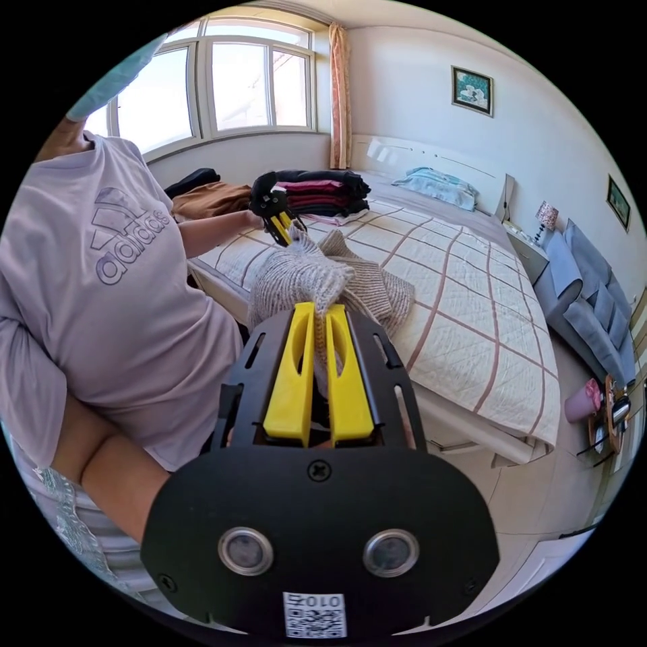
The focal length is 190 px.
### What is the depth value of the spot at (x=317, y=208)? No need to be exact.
0.72 m.

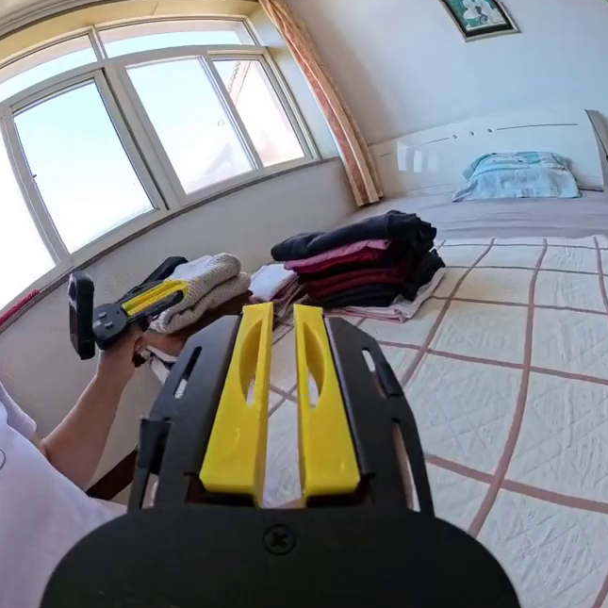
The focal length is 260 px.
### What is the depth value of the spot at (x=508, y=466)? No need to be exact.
0.21 m.

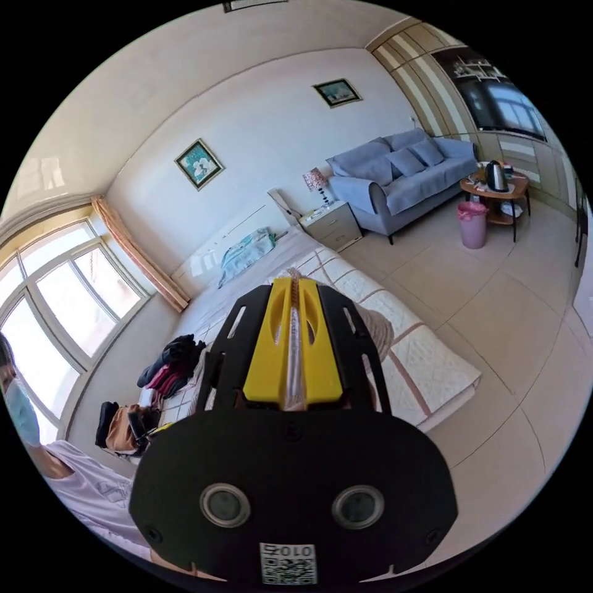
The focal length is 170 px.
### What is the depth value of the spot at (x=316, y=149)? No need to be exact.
1.73 m.

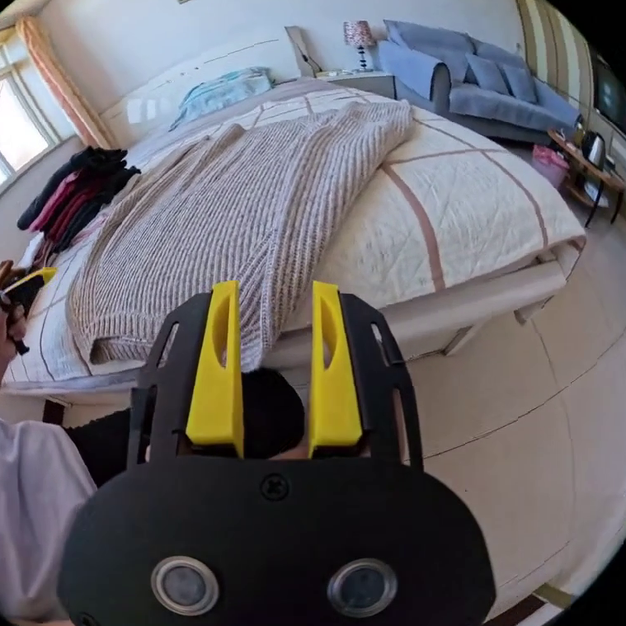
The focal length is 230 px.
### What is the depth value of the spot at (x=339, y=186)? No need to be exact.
0.23 m.

